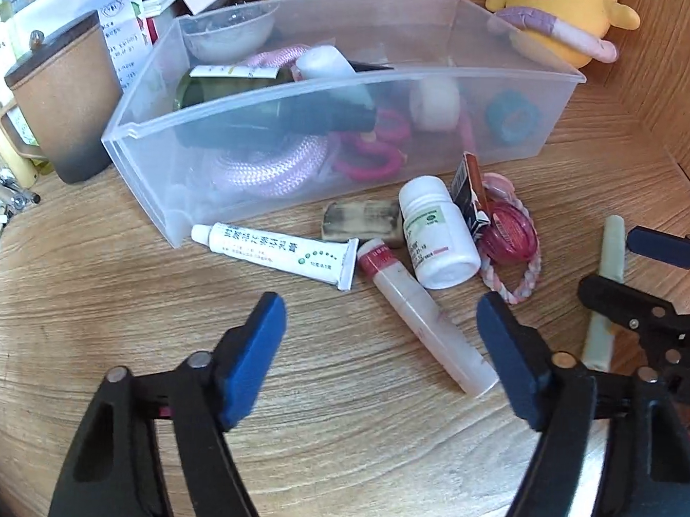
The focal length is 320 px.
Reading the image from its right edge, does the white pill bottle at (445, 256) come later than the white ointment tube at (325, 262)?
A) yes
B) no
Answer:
B) no
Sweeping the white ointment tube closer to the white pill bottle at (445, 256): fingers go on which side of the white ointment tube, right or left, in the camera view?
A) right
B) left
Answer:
B) left
